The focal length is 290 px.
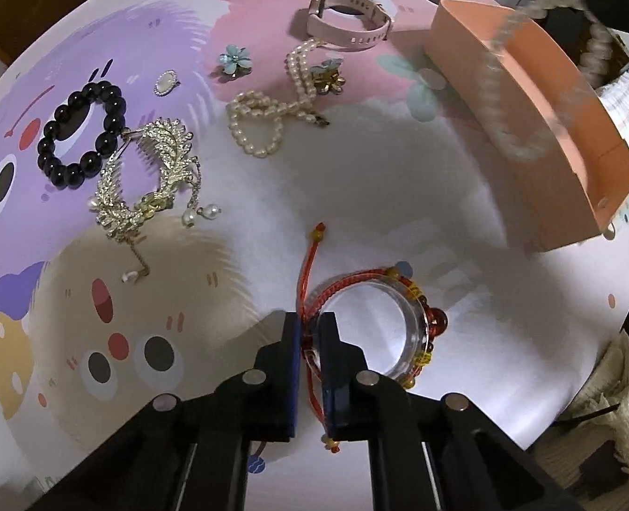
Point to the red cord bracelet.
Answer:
(305,260)

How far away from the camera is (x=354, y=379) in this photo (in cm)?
7.9

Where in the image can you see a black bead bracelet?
(80, 134)

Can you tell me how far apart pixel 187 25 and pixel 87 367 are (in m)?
0.261

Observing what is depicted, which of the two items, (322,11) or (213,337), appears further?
(322,11)

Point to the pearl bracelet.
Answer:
(491, 73)

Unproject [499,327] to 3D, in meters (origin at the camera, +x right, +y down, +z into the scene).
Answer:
(0.103, 0.041, 0.134)

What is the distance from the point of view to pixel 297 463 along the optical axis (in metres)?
0.119

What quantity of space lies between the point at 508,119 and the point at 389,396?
6.46 inches

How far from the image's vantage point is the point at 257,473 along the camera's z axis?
4.59 inches

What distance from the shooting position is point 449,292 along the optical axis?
0.136 m

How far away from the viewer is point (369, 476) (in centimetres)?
11.8

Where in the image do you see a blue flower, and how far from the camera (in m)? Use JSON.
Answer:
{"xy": [235, 60], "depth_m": 0.142}

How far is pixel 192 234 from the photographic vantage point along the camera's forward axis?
0.447ft

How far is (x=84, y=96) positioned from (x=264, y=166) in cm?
16.4

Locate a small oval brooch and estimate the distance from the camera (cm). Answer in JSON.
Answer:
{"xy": [164, 83], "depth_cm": 15.2}

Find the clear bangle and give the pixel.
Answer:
[418, 344]

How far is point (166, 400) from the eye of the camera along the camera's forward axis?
0.215 feet

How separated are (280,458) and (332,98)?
20.1cm

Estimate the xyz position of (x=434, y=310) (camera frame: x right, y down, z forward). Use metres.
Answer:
(0.059, 0.027, 0.132)

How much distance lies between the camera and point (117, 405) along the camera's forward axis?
118 millimetres

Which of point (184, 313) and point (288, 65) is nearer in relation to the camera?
point (184, 313)

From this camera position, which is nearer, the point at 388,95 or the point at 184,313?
the point at 184,313
